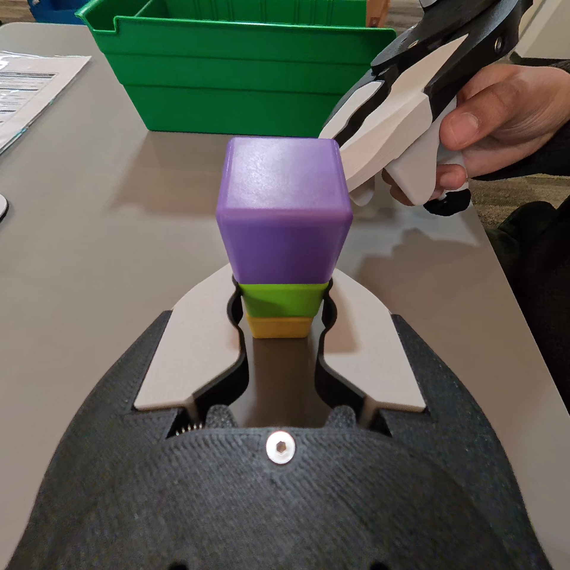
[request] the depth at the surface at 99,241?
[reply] Estimated at 21.9 cm.
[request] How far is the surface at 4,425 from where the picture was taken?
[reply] It's about 14.9 cm away.
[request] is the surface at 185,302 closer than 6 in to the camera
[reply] yes
